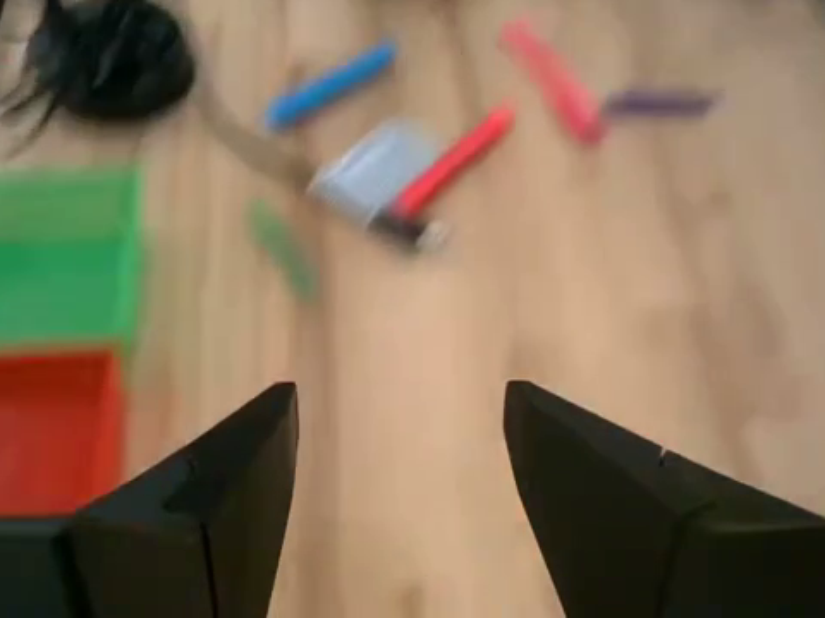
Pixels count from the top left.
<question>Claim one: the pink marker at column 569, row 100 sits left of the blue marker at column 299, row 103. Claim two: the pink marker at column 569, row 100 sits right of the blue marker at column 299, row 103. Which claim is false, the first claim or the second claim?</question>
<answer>the first claim</answer>
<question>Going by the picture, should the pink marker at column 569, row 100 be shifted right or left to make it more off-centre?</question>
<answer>right</answer>
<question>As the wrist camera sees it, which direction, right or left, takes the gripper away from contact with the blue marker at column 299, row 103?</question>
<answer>right</answer>
